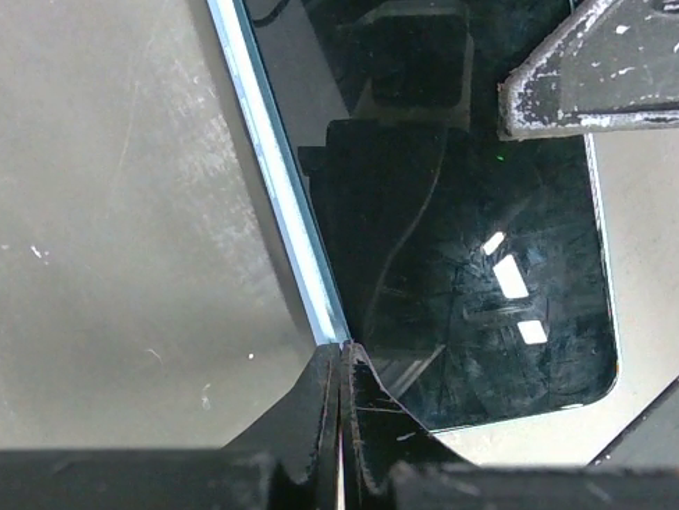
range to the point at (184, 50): 131 mm
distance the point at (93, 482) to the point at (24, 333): 109 mm
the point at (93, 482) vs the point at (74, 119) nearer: the point at (93, 482)
